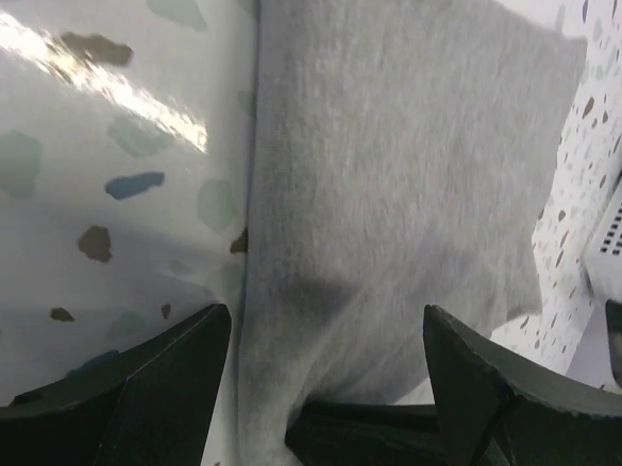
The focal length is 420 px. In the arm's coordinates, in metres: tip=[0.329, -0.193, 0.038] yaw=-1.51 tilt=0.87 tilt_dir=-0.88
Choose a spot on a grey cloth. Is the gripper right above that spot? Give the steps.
Grey cloth: pixel (415, 104)
Where the gripper would land: (280, 290)
Error right in the image ≈ 0.081 m
Error up in the image ≈ 0.068 m
Image right, in the arm's axes = (cos(yaw), sin(yaw)) = (cos(-1.51), sin(-1.51)) = (0.061, -0.998)
Image up, in the arm's axes = (-sin(yaw), cos(yaw)) = (0.998, 0.061)
Move = error right * image right + error up * image up = 0.081 * (0.061, -0.998) + 0.068 * (0.998, 0.061) = (0.073, -0.077) m
Goal = tip + move = (0.329, -0.193) + (0.073, -0.077) = (0.402, -0.270) m
Distance to move = sqrt(0.073^2 + (-0.077)^2) = 0.106 m
Lined up (within 0.02 m)? 0.106 >= 0.02, so no
